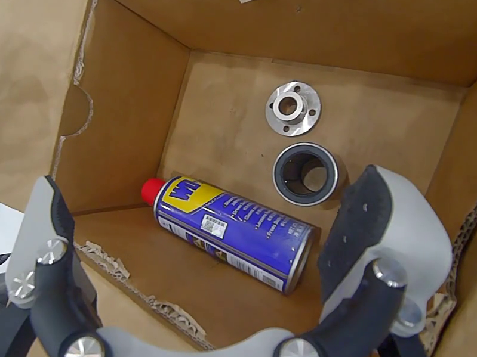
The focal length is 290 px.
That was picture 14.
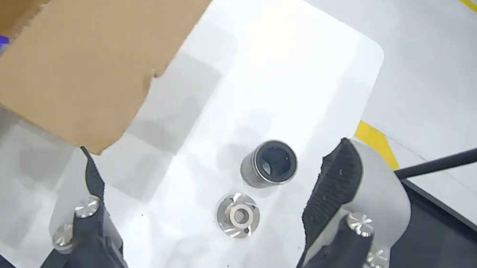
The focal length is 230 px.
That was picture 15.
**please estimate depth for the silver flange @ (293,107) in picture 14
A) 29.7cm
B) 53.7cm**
A) 29.7cm

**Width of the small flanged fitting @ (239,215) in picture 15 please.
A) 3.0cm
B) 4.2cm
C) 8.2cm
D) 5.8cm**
D) 5.8cm

